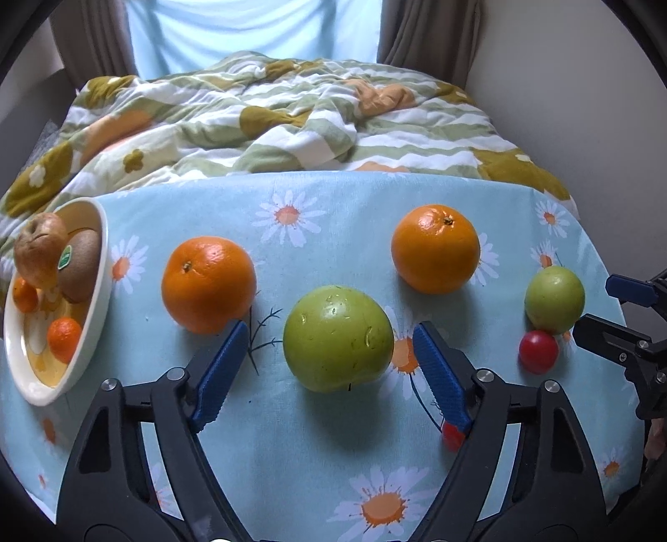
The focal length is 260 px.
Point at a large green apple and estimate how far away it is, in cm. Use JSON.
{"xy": [338, 338], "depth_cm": 10.1}
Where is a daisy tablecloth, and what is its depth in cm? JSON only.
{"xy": [346, 200], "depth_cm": 20.6}
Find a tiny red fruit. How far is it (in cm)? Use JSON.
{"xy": [452, 436], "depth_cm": 10.1}
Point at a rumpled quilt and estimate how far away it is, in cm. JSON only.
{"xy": [292, 125], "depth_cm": 46.9}
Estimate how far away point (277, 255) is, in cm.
17.6
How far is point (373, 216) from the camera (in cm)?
19.8
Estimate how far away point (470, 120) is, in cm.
60.9
